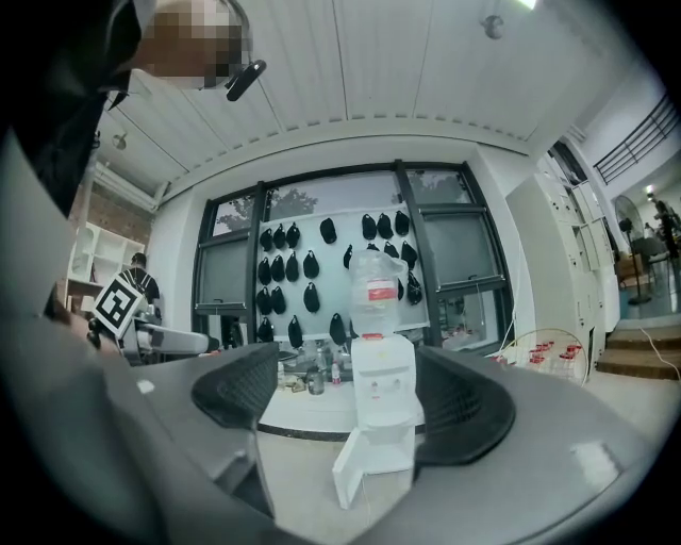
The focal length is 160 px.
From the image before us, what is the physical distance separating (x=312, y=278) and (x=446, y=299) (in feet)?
4.26

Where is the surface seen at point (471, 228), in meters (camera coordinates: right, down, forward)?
(1.378, -0.431, 1.434)

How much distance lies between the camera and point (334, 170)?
171.9cm

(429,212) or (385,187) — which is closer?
(429,212)

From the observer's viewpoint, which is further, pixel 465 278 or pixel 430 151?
pixel 430 151

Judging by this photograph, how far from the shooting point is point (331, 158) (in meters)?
1.58

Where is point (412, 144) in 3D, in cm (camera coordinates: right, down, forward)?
(74.8, -135.3, 141.6)

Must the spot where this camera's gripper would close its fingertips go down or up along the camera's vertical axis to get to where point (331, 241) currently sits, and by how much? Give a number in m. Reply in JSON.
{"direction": "up", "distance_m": 0.321}

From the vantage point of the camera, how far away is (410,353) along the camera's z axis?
681mm

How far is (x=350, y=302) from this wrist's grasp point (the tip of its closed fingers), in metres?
0.78

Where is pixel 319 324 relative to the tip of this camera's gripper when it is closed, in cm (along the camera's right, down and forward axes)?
(-21.3, 46.1, 132.1)

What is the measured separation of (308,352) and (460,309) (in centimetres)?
155.5

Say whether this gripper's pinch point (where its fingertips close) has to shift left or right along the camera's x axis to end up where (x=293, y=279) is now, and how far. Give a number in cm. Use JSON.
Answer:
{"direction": "left", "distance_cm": 48.5}

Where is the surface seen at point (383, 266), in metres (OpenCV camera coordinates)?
(0.209, -0.009, 0.826)

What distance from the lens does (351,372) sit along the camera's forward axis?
1.31 meters

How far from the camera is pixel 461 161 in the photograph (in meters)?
1.56

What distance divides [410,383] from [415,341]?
30.79 inches

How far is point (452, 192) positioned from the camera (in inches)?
62.78

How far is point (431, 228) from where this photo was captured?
147.1 cm

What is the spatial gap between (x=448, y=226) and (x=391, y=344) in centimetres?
139.1

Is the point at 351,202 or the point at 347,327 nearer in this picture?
the point at 347,327

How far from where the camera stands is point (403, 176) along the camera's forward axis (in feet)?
5.19

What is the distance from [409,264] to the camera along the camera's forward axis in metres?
1.42

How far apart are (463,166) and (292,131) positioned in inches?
84.69

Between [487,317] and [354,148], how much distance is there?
2313 millimetres
